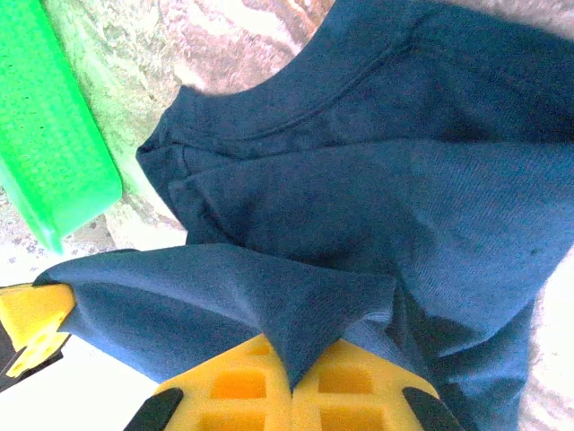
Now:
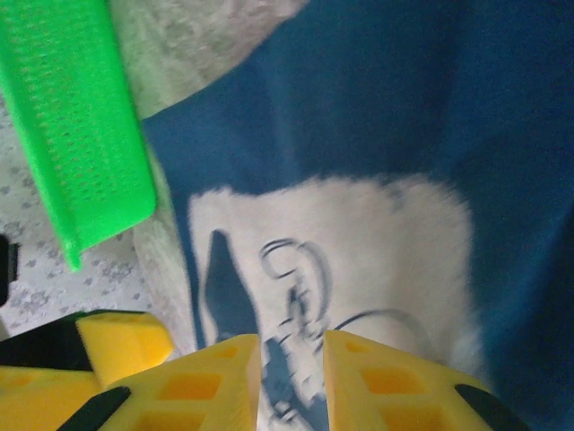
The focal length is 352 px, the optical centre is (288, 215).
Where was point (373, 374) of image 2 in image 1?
on the gripper
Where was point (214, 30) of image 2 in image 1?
[147, 33]
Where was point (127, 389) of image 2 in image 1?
on the gripper
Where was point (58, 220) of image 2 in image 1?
[36, 213]
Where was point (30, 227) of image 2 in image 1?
[3, 227]
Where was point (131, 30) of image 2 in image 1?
[72, 30]
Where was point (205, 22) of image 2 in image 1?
[139, 26]
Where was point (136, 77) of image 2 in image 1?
[85, 73]
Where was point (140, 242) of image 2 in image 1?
[114, 226]
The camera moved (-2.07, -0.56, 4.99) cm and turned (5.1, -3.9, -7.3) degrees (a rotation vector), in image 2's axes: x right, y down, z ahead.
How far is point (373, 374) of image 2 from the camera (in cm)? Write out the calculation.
In image 1: it moves with the camera, so can't triangulate
Estimated depth ≈ 7.1 cm
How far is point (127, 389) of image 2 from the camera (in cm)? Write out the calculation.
In image 1: it moves with the camera, so can't triangulate
Estimated depth ≈ 6.4 cm
